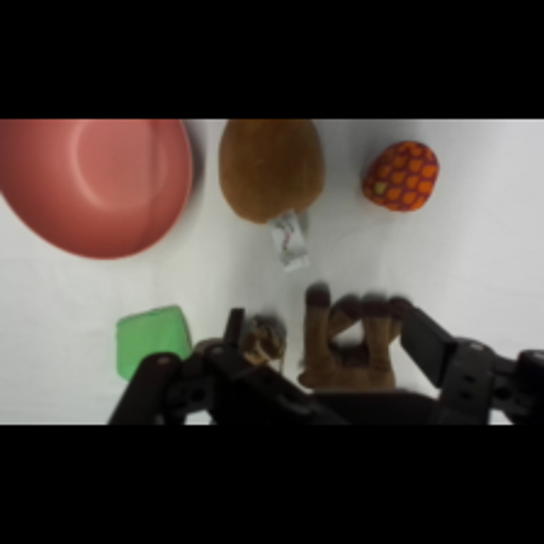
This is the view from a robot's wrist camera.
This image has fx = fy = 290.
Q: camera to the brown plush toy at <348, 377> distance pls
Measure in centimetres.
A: About 34.2 cm.
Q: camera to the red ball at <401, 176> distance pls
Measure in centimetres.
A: About 26.5 cm.
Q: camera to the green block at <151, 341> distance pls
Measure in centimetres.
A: About 34.6 cm.
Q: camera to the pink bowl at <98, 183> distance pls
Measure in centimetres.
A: About 31.2 cm.
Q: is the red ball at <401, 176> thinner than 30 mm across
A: no
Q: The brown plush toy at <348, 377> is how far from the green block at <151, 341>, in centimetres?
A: Roughly 23.4 cm in a straight line.
